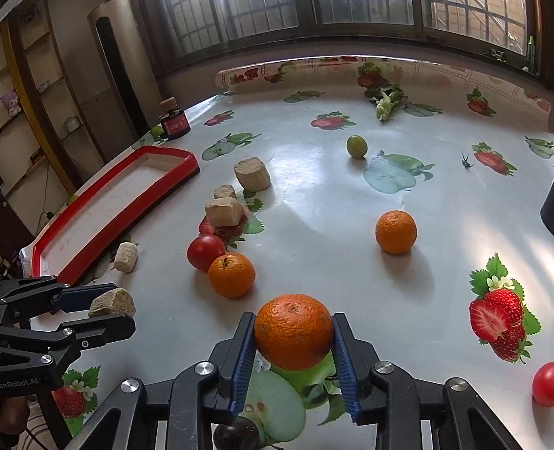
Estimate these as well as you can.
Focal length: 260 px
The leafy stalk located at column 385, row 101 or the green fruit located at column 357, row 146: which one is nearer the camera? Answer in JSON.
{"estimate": "green fruit"}
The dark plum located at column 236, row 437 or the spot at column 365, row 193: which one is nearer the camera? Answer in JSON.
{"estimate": "dark plum located at column 236, row 437"}
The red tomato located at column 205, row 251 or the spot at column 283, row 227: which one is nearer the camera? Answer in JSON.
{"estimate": "red tomato located at column 205, row 251"}
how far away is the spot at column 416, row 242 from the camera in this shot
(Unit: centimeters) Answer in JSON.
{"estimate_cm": 19.4}
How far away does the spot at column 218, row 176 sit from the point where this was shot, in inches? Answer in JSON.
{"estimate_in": 13.2}
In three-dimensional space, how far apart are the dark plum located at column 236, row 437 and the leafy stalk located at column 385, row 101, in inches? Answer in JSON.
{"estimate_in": 18.8}
